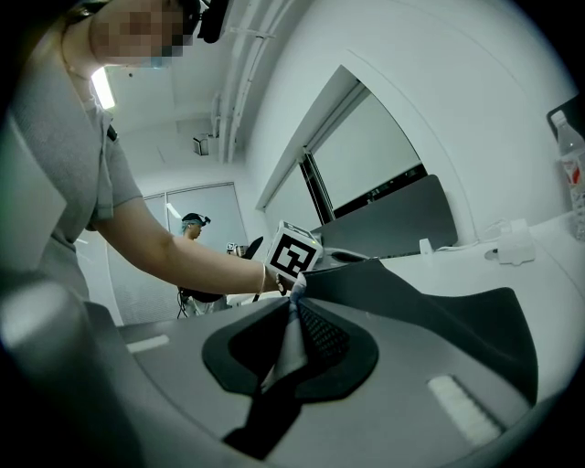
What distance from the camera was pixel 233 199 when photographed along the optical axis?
217.3cm

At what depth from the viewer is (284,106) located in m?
0.96

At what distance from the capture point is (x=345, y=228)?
0.69 metres

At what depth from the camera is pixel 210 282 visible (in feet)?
0.73

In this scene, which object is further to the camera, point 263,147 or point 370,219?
point 263,147

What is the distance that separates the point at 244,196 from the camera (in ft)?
7.35

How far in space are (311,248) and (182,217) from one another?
2380mm

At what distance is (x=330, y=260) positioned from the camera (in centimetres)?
21.2

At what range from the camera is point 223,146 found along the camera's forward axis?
1.83 meters

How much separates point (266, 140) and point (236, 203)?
1.18 meters

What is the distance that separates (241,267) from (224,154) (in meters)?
2.50

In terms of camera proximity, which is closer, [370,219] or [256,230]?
[370,219]

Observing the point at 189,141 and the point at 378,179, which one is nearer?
the point at 378,179

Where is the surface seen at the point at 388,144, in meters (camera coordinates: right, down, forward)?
(0.505, -0.471, 0.593)

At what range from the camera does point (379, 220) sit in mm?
517

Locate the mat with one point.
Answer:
[430, 306]

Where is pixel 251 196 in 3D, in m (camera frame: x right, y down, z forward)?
(-0.770, -0.599, 2.296)

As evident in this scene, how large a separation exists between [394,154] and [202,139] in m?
2.66
